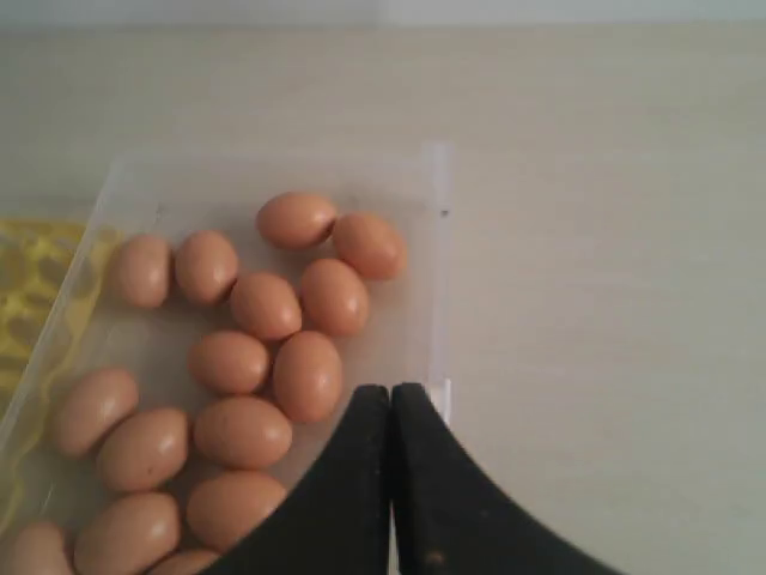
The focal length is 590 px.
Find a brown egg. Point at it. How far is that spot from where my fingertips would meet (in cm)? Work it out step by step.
Where the fingertips would meet: pixel (388, 430), depth ≈ 12.0 cm
Brown egg: pixel (306, 365), depth ≈ 34.7 cm
Ahead = object depth − fingertip depth = 34.7 − 12.0 = 22.7 cm
Right of the fingertips ≈ -4.5 cm
Down from the fingertips ≈ 2.6 cm
Total distance = √(ahead² + right² + down²) = √(22.7² + (-4.5)² + 2.6²) = 23.3 cm
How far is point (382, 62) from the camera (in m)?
0.569
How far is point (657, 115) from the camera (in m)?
0.513
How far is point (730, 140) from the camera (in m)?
0.495
